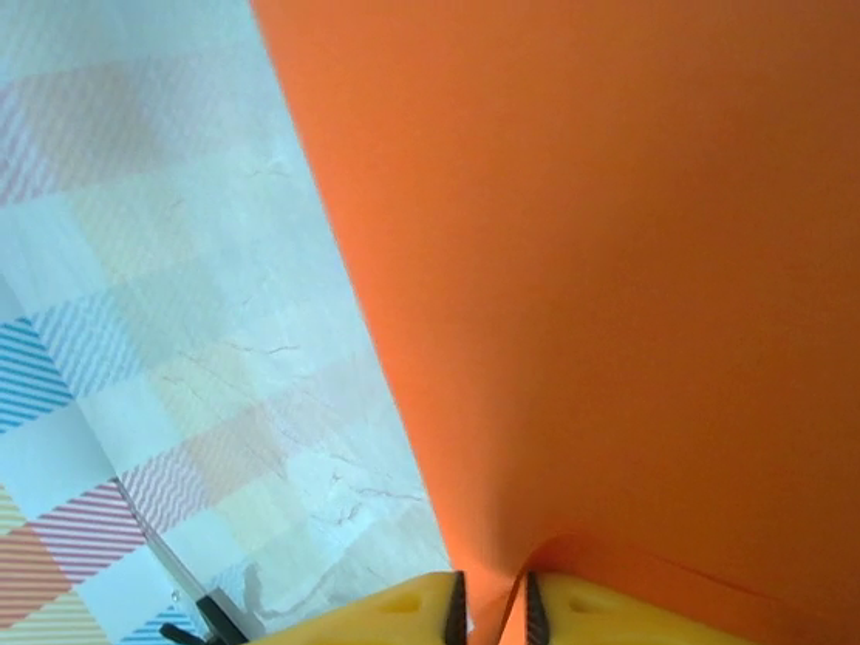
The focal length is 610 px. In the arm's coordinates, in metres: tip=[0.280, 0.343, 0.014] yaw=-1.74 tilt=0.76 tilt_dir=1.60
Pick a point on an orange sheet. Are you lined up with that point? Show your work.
Orange sheet: pixel (665, 246)
Going straight down, the gripper lands at: (497, 602)
Error right in the picture ~ 0.016 m
Error up in the picture ~ 0.061 m
Picture right, in the arm's axes = (cos(yaw), sin(yaw)) = (cos(-1.74), sin(-1.74)) = (-0.168, -0.986)
Picture up, in the arm's axes = (-sin(yaw), cos(yaw)) = (0.986, -0.168)
Move = error right * picture right + error up * picture up = 0.016 * (-0.168, -0.986) + 0.061 * (0.986, -0.168) = (0.057, -0.026) m
Target = tip + move = (0.280, 0.343) + (0.057, -0.026) = (0.337, 0.317) m
Length of the move = sqrt(0.057**2 + (-0.026)**2) = 0.063 m
Lined up (within 0.02 m)? 0.063 >= 0.02, so no
